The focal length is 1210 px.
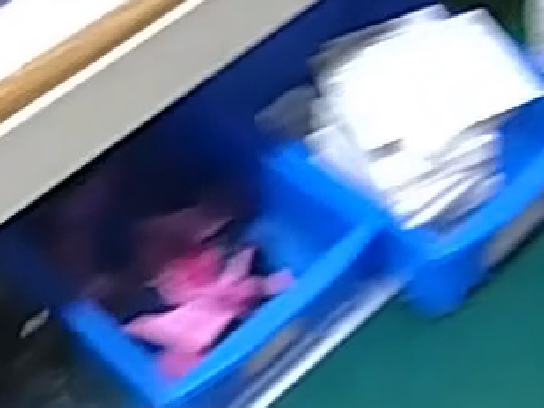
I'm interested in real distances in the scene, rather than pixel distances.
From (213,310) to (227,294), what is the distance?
0.01m

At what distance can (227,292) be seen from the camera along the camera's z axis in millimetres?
599

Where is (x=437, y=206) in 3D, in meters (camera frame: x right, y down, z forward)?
(0.078, 0.001, 0.564)

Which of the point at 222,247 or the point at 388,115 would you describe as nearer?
the point at 388,115

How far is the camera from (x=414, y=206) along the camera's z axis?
56.2 centimetres

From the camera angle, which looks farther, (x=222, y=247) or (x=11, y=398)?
(x=222, y=247)

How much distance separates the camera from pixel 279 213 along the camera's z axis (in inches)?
24.35

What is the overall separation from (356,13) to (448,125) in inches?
5.73

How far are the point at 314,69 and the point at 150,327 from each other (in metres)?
0.15

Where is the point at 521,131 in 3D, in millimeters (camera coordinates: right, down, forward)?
(120, -35, 573)

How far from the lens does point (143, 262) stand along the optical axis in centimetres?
61.8

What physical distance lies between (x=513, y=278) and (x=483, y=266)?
0.101ft

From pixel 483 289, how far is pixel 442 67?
0.383 ft

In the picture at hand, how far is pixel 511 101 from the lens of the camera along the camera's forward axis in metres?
0.56

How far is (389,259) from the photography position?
576 millimetres

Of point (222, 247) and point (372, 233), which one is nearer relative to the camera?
point (372, 233)

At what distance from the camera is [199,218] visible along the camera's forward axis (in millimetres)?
620

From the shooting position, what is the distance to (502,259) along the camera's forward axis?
60.8 centimetres

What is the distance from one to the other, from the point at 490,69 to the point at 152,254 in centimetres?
19.3

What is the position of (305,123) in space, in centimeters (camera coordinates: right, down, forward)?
(1.7, -4.0, 60.1)

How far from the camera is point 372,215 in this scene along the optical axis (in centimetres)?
56.2
